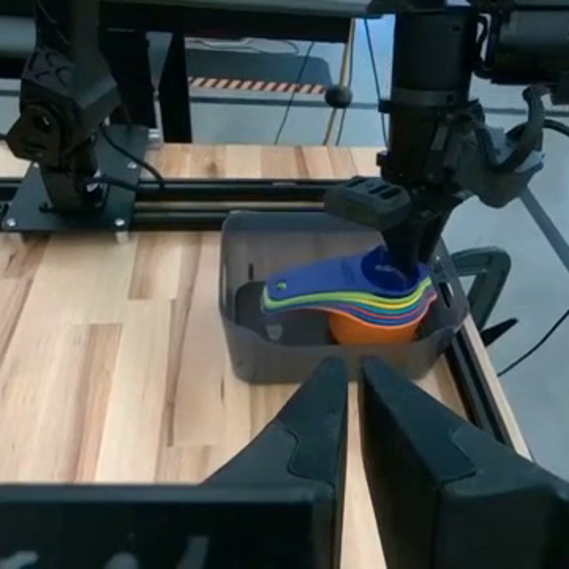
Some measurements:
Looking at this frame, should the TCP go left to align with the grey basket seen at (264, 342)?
yes
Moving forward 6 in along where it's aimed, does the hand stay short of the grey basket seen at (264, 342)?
yes
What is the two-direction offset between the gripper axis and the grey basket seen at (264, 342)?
left: 1.7 in; down: 4.6 in
